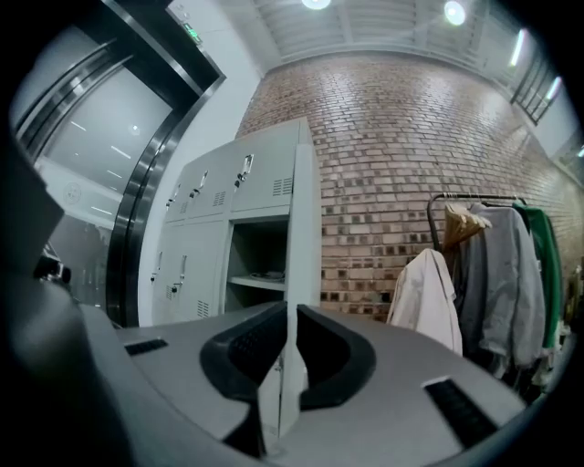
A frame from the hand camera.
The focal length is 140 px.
| the point at (326, 167) camera range | 0.899 meters |
| distant one of the point at (341, 196), the point at (286, 159) | the point at (341, 196) |
| nearer the camera, the point at (283, 118) or the point at (360, 299) | the point at (360, 299) |
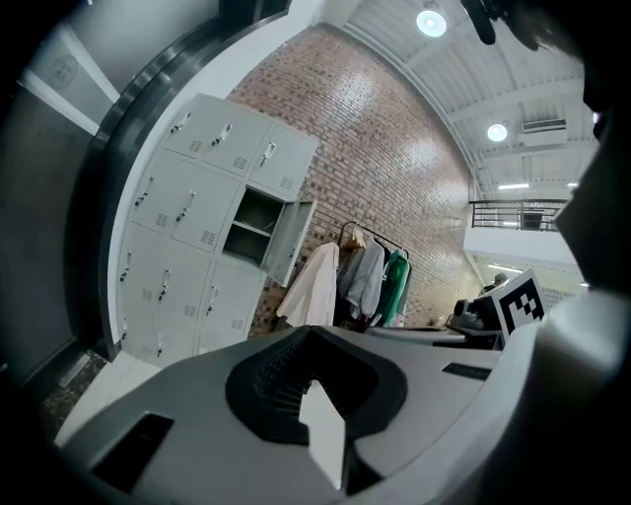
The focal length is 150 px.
| the point at (409, 147) camera range | 1.856 meters |
| distant one of the point at (449, 230), the point at (317, 275) | the point at (449, 230) |
| nearer the camera, the point at (221, 345) or the point at (390, 271) | the point at (221, 345) |
